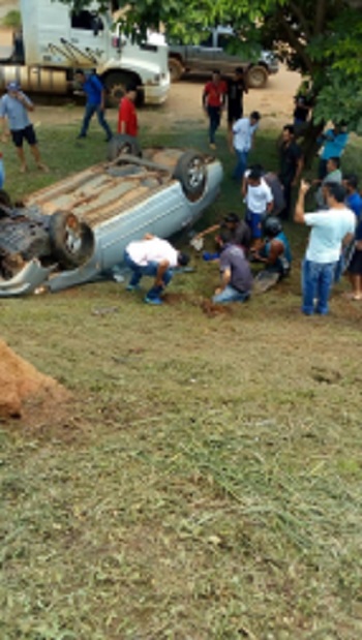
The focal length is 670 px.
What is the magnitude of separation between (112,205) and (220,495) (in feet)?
17.1

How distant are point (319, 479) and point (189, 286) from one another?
475 centimetres

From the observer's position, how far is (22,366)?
4504mm

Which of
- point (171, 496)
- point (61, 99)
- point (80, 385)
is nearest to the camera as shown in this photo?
point (171, 496)

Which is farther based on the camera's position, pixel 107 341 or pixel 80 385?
pixel 107 341

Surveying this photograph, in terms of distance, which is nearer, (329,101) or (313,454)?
(313,454)

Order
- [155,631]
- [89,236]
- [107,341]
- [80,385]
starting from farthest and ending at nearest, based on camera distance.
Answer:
[89,236] > [107,341] > [80,385] > [155,631]

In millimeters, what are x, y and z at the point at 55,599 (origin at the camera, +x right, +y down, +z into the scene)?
(-575, 1277, 3074)

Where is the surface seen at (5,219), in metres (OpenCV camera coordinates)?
(-2.01, -1.15, 7.71)

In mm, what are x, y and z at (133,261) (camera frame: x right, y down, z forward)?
(-528, -662, 7547)

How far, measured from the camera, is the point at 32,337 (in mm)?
6055

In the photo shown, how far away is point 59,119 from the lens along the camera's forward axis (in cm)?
1497

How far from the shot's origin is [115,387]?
4.86m

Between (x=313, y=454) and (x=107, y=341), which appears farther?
(x=107, y=341)

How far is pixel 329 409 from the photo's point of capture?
482cm

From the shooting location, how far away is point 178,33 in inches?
297

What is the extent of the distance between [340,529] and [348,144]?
38.5 feet

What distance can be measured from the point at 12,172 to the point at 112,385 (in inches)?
311

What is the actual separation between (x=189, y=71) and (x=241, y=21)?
11451 millimetres

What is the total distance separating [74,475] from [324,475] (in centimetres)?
147

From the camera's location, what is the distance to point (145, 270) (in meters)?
7.62

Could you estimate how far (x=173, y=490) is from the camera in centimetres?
375

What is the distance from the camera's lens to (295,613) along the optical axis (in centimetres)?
312
